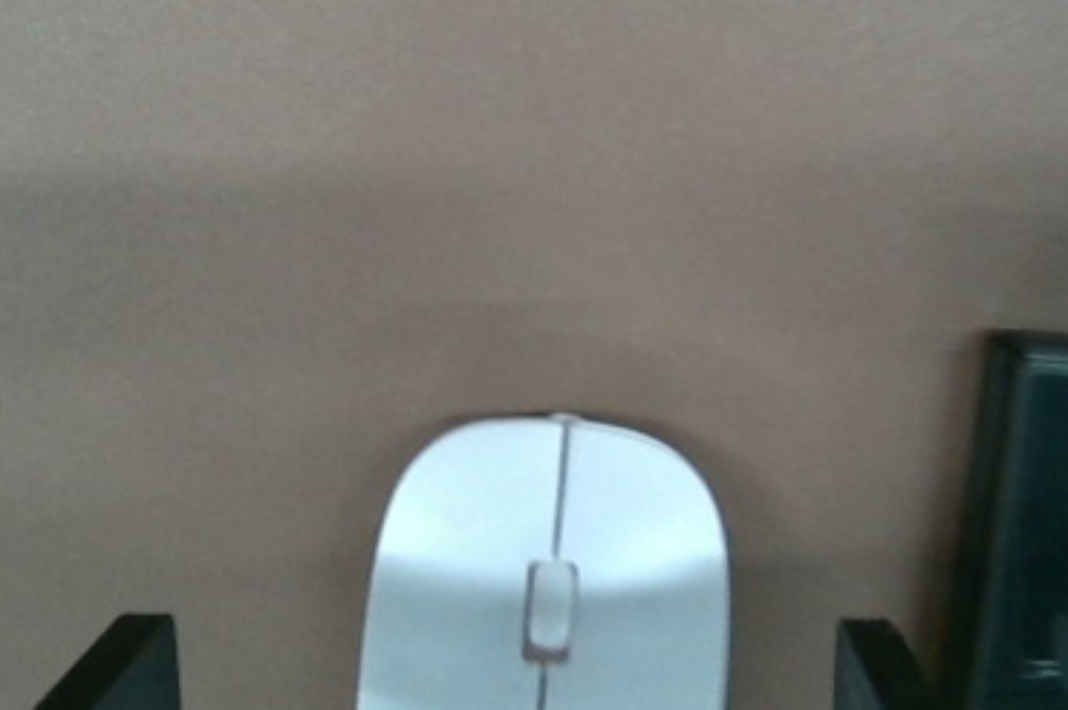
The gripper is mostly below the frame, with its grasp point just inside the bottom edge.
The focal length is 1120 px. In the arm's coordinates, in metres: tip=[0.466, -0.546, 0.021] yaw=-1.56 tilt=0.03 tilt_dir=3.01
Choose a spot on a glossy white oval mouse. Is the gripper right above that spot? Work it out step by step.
Glossy white oval mouse: pixel (544, 697)
Where the gripper would land: (509, 677)
Offset right in the image ≈ 0.006 m
Offset up in the image ≈ -0.003 m
Image right, in the arm's axes = (cos(yaw), sin(yaw)) = (cos(-1.56), sin(-1.56)) = (0.011, -1.000)
Image up, in the arm's axes = (-sin(yaw), cos(yaw)) = (1.000, 0.011)
Move = offset right · image right + offset up · image up = 0.006 · (0.011, -1.000) + (-0.003) · (1.000, 0.011) = (-0.003, -0.006) m
Target = tip + move = (0.466, -0.546) + (-0.003, -0.006) = (0.463, -0.552) m
Length of the move = √((-0.003)² + (-0.006)²) = 0.007 m
Lined up (within 0.02 m)? 0.007 < 0.02, so yes
